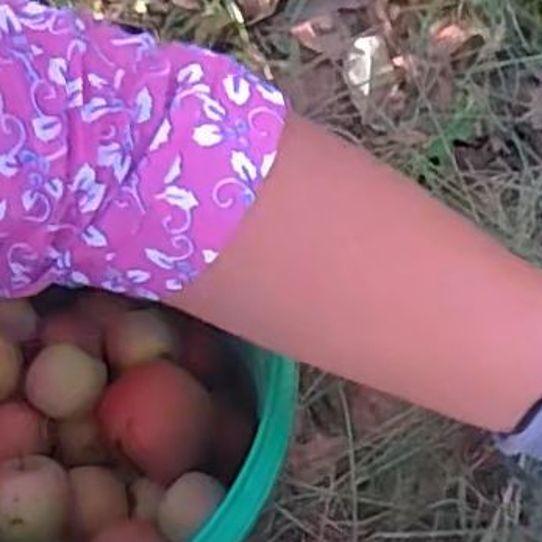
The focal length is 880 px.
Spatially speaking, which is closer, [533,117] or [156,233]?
[156,233]

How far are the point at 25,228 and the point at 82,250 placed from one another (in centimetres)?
3.1

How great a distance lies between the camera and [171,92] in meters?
0.282

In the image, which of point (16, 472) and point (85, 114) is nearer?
point (85, 114)

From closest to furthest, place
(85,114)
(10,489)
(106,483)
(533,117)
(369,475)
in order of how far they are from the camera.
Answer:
(85,114), (10,489), (106,483), (369,475), (533,117)

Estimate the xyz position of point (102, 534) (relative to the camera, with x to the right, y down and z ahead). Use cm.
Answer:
(-10.3, 16.1, 53.0)

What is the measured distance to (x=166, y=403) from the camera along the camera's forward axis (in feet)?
1.748

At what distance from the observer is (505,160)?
728 millimetres

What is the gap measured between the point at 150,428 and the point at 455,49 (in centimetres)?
42.7

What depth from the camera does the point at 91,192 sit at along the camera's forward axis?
0.268m

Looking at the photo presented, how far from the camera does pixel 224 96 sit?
0.288 meters

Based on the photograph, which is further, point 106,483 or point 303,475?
point 303,475

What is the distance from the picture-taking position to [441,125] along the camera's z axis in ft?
2.432

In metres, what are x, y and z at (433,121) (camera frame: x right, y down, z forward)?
(0.133, -0.123, 0.743)

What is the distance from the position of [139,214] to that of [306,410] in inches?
15.72

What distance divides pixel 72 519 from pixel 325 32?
44.5 cm

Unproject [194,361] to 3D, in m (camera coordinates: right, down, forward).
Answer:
(-0.052, 0.062, 0.598)

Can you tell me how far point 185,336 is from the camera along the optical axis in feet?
1.979

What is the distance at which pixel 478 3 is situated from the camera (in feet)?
2.350

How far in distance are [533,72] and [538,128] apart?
0.149 ft

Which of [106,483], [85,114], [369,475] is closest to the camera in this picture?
[85,114]

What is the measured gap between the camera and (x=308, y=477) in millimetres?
634

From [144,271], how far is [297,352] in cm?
7.1
